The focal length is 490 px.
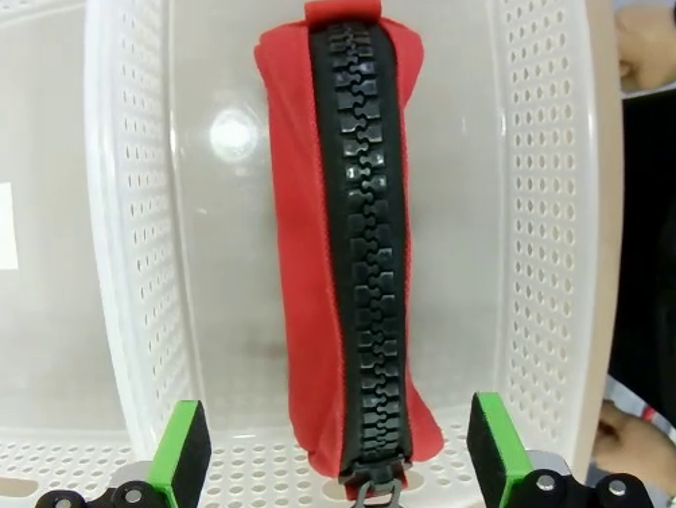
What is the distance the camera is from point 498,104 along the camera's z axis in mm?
261

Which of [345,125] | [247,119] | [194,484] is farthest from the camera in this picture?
[247,119]

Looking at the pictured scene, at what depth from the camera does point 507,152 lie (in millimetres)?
262

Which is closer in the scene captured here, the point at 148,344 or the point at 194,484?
the point at 194,484

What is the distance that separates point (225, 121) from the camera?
24.9 cm

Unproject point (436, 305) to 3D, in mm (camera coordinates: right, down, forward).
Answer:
(57, 29, 277)

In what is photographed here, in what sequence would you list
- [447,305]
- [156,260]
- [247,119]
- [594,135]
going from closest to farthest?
[594,135]
[156,260]
[247,119]
[447,305]

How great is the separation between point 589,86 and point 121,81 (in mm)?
204

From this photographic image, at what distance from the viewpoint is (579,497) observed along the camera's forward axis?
0.291ft

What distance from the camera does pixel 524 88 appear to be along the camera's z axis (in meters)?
0.238

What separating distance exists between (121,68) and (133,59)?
0.017 m

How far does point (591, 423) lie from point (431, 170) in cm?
22.3

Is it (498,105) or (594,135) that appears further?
(498,105)

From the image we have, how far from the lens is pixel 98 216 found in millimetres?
179

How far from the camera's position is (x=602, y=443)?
1.393 feet

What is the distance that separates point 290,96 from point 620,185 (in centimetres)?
23.2

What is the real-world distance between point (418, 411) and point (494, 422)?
83 millimetres

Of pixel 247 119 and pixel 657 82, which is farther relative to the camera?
pixel 657 82

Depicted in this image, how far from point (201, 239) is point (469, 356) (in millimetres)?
170

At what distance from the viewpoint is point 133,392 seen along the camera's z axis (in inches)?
7.61

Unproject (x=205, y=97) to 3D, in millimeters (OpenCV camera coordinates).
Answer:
(-70, -83, 246)

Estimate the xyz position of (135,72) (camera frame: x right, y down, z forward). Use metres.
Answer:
(-0.090, -0.082, 0.196)

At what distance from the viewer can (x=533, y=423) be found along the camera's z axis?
249 mm
